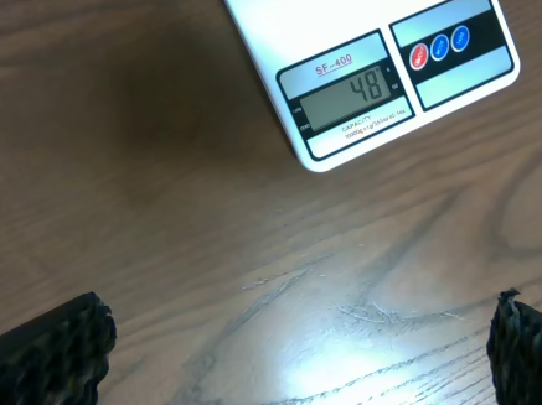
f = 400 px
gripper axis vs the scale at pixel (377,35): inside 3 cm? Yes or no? No
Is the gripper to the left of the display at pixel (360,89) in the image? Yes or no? Yes
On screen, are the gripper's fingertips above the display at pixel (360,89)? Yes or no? No
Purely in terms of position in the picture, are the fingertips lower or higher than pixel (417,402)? Higher
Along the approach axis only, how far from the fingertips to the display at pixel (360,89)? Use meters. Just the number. 0.160
